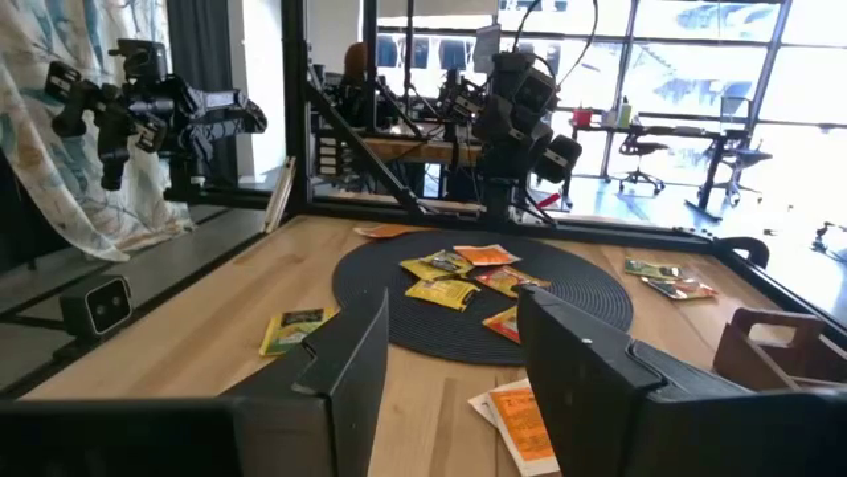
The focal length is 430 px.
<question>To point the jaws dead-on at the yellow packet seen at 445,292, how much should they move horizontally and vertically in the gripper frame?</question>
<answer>right by 18 millimeters, then down by 193 millimeters</answer>
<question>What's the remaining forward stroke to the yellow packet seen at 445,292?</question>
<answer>371 millimeters</answer>
